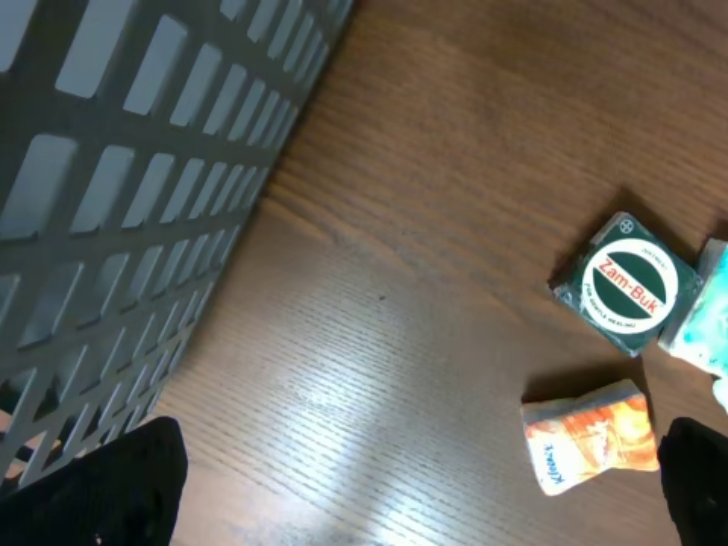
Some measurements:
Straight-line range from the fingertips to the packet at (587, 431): 226 millimetres.
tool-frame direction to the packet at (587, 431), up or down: Down.
